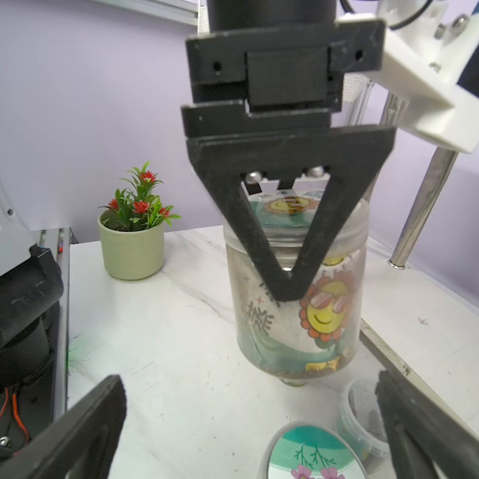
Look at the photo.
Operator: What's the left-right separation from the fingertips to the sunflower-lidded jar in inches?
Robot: The side offset from the fingertips to the sunflower-lidded jar works out to 1.0 inches right.
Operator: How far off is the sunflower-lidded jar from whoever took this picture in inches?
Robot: The estimated depth of the sunflower-lidded jar from the camera is 5.6 inches.
